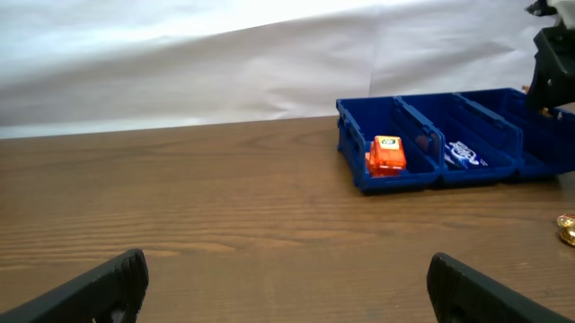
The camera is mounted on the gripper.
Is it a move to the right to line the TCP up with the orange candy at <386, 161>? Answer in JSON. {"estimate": true}
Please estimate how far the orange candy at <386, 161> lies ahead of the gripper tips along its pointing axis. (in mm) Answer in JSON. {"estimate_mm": 286}
